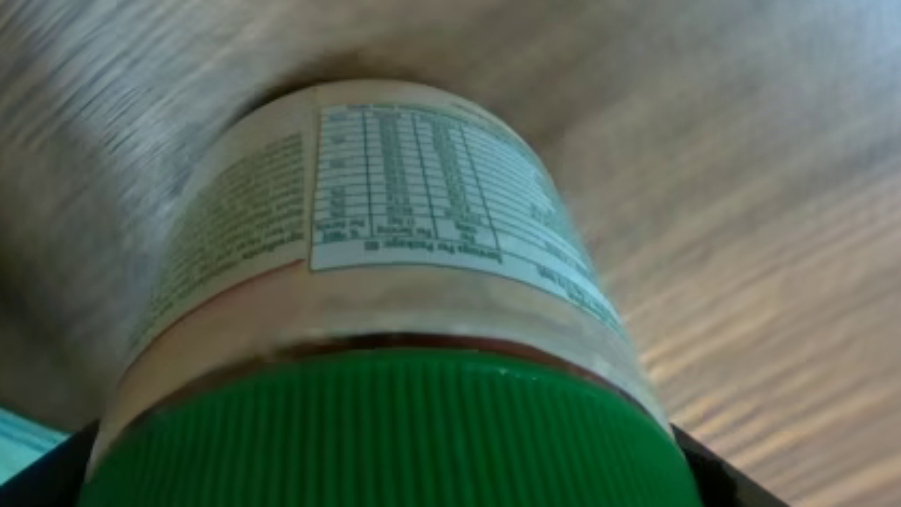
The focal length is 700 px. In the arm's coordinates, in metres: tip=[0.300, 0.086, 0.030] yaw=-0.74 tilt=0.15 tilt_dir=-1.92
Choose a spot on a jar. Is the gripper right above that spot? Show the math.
Jar: at (393, 242)
Going straight down, the gripper lands at: (373, 254)
Error right in the picture ~ 0.002 m
Error up in the picture ~ 0.035 m
Picture right, in the arm's axes = (cos(yaw), sin(yaw)) = (cos(-0.74), sin(-0.74)) = (0.738, -0.674)
Picture up, in the arm's axes = (-sin(yaw), cos(yaw)) = (0.674, 0.738)
Move = error right * picture right + error up * picture up = 0.002 * (0.738, -0.674) + 0.035 * (0.674, 0.738) = (0.025, 0.024) m
Goal = tip + move = (0.300, 0.086) + (0.025, 0.024) = (0.325, 0.110) m
Length of the move = sqrt(0.025**2 + 0.024**2) = 0.035 m
Lined up (within 0.02 m)? 0.035 >= 0.02, so no
